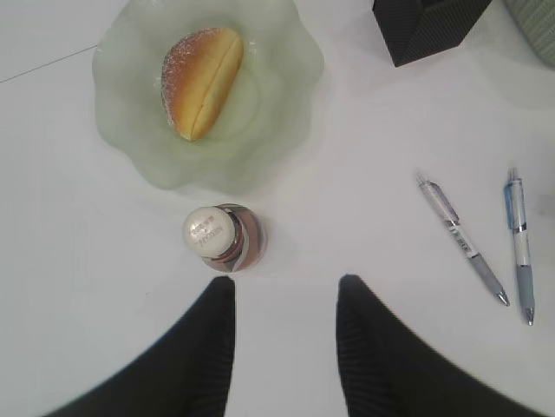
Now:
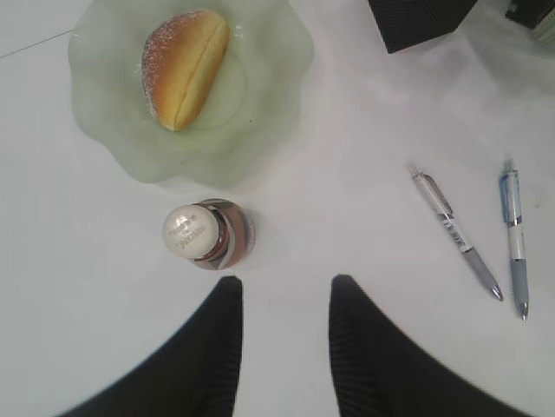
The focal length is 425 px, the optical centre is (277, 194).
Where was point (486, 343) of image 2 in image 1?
[492, 347]
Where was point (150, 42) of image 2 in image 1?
[169, 56]
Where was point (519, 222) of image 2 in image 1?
[523, 229]
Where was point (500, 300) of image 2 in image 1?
[507, 305]
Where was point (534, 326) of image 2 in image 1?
[540, 331]
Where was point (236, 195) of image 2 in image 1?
[249, 201]
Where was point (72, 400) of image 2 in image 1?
hidden
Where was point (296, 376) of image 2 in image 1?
[306, 378]
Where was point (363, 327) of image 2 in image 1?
on the gripper
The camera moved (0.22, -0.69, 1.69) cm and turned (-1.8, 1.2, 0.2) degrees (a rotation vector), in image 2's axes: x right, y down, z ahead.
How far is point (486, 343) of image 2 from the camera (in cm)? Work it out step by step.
Same point in image 1: (492, 347)
Lens distortion: small
Without the rotation = (492, 347) rotated by (1.8, -1.2, -0.2) degrees = (479, 330)
Parallax in y = 330 - 343 = -13 px
Pixels from centre = 330 - 194 = 136 px
Depth = (focal length * move down - pixels from centre * move ahead) / parallax = (425 * (-0.69) - 136 * 1.69) / (-13) = (-293.25 - 229.84) / (-13) = -523.09 / (-13) = 40.2 cm
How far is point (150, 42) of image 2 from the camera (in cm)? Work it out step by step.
Same point in image 1: (169, 56)
Lens distortion: small
Without the rotation = (169, 56) rotated by (1.8, -1.2, -0.2) degrees = (158, 41)
Parallax in x = 158 - 150 = 8 px, too small to triangulate
Estimated depth: about 37.7 cm
